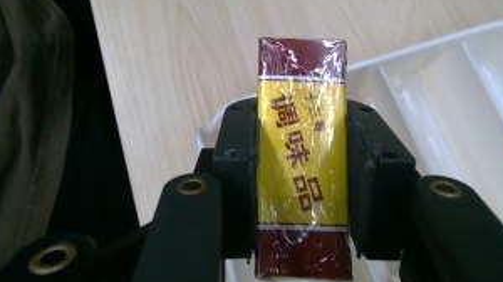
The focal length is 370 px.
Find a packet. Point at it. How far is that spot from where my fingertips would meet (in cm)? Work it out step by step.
Where the fingertips would meet: at (289, 121), depth ≈ 11.2 cm
Packet: at (302, 182), depth ≈ 8.9 cm
Forward = object depth − fingertip depth = 8.9 − 11.2 = -2.3 cm
Right of the fingertips ≈ 0.1 cm
Down from the fingertips ≈ 1.3 cm
Straight-line distance = √(forward² + right² + down²) = √((-2.3)² + 0.1² + 1.3²) = 2.6 cm
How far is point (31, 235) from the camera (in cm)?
33.7
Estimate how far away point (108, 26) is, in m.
0.296
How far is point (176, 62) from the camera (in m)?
0.286
